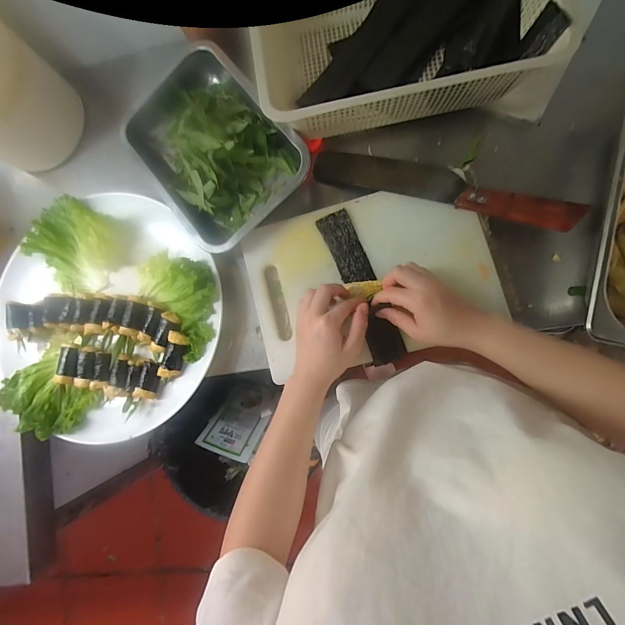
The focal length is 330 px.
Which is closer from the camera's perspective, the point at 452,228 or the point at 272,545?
the point at 272,545

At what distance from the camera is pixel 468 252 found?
1.359ft

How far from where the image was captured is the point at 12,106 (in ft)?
1.39

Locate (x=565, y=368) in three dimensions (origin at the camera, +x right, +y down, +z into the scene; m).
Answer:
(0.240, 0.053, 0.314)

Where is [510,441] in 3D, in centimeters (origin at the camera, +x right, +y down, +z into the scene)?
(12.9, 8.4, 21.6)

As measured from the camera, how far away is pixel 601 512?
157 millimetres

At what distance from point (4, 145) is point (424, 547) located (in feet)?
2.19

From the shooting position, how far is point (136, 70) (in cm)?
56.0

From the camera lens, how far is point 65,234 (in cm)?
48.5

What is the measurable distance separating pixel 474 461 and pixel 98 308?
49.0 centimetres

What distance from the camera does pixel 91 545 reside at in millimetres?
1281

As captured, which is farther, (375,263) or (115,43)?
(115,43)

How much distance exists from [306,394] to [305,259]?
18.2 cm

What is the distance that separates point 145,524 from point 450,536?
5.241 ft

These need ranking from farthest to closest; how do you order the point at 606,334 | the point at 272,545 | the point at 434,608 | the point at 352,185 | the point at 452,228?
the point at 352,185
the point at 452,228
the point at 606,334
the point at 272,545
the point at 434,608

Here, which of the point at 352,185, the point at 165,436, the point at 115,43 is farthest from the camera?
the point at 165,436

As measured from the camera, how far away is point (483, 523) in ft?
0.62

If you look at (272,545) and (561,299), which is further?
(561,299)

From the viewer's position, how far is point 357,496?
225 mm

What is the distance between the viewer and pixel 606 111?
421 millimetres

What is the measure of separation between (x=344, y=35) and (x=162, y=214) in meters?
0.37

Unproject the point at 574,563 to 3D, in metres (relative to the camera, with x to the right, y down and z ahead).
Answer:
(0.121, 0.116, 0.153)

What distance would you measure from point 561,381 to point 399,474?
0.20 metres
